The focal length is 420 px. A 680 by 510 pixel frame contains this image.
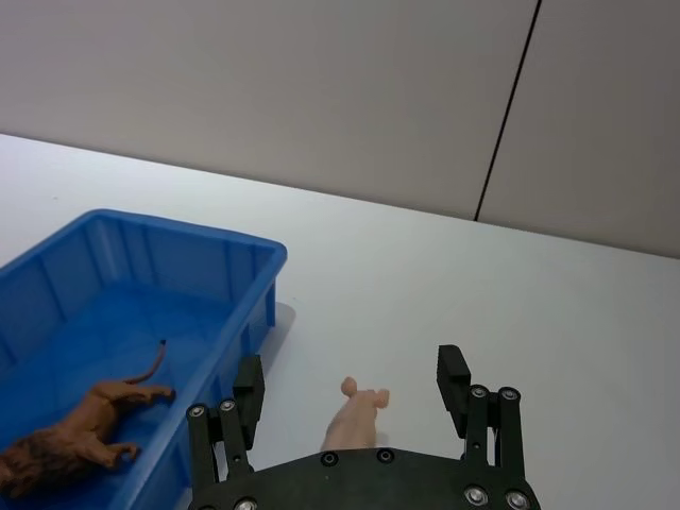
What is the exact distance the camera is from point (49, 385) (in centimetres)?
28.6

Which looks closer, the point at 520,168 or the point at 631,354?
the point at 631,354

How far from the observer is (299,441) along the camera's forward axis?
0.901ft

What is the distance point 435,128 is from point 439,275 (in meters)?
0.18

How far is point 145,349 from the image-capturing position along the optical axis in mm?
319

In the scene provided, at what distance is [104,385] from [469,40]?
44.1 cm

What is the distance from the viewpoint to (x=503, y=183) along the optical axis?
500 mm

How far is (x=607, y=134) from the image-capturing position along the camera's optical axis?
43.9cm

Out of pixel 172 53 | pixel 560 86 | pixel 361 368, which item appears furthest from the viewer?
pixel 172 53

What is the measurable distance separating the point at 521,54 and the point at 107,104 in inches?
20.41

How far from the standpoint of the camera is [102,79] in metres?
0.54

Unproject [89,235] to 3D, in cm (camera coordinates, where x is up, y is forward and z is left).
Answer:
(1.7, 34.0, 20.4)

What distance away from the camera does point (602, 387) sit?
1.069 feet

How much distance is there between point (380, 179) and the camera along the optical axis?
1.760 ft

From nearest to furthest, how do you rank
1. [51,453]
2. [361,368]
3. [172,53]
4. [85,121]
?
[51,453], [361,368], [172,53], [85,121]

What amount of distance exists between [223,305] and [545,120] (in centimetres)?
38.3

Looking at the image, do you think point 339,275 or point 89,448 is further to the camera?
point 339,275

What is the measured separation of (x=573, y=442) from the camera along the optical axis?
0.29 m

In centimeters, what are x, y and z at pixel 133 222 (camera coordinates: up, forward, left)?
(2.7, 34.1, 16.7)

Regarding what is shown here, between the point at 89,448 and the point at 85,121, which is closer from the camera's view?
the point at 89,448

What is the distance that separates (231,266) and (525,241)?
0.34 metres

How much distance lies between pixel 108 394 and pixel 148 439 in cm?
3.8

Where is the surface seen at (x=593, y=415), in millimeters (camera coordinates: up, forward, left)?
(-118, 304, -187)
